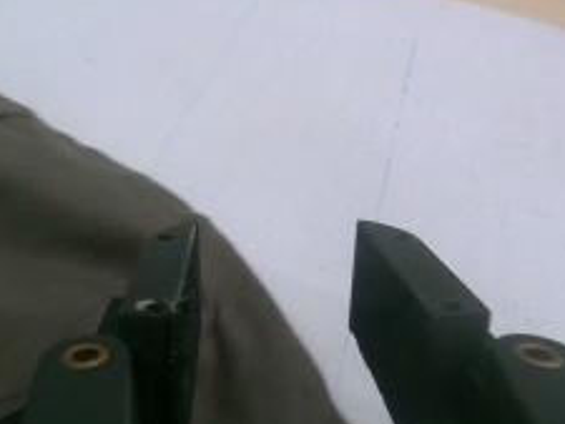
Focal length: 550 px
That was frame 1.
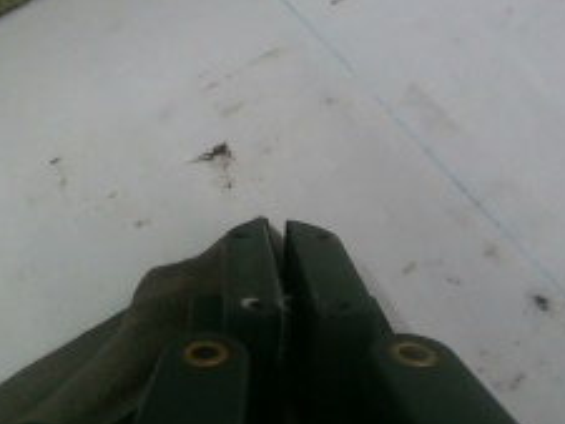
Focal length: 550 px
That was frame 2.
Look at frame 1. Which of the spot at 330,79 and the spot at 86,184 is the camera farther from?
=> The spot at 330,79
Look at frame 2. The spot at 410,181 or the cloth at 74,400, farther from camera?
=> The spot at 410,181
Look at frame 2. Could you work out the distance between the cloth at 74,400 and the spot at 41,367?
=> 0.013 metres
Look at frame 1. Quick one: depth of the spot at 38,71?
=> 0.201 metres
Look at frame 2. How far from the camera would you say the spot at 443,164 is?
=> 0.126 metres
